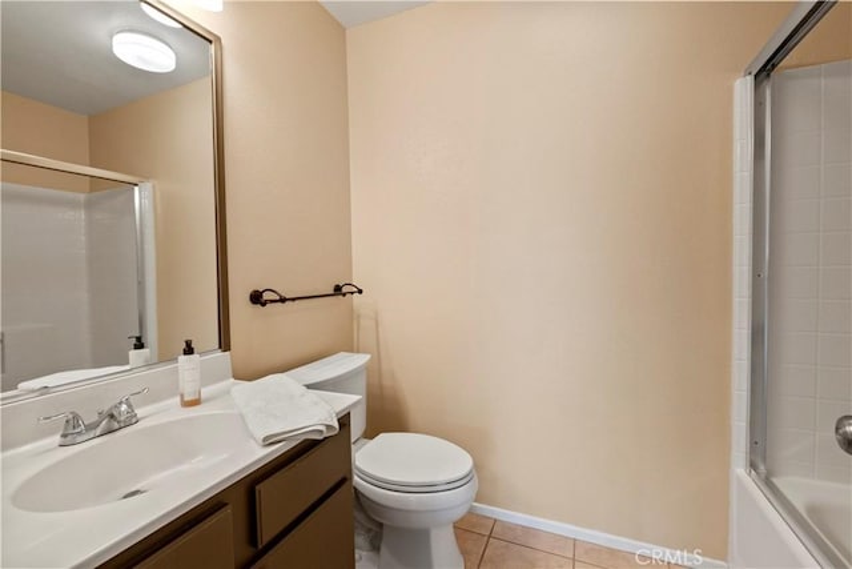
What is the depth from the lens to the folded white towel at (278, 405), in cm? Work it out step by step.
Opposite edges: (237, 409), (334, 410)
Physical size across the line of sight ≈ 24.6 cm
Size in pixels = √((334 - 237)² + (410 - 409)²) = 97 px
Focal length ≈ 380 px
Depth = focal length · physical size / size in pixels = 380 · 24.6 / 97 = 96.4 cm
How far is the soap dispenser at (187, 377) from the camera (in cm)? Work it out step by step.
Opposite edges: (187, 338), (190, 407)
Physical size across the line of sight ≈ 19.3 cm
Size in pixels = √((190 - 187)² + (407 - 338)²) = 69 px
Depth = focal length · physical size / size in pixels = 380 · 19.3 / 69 = 106.3 cm
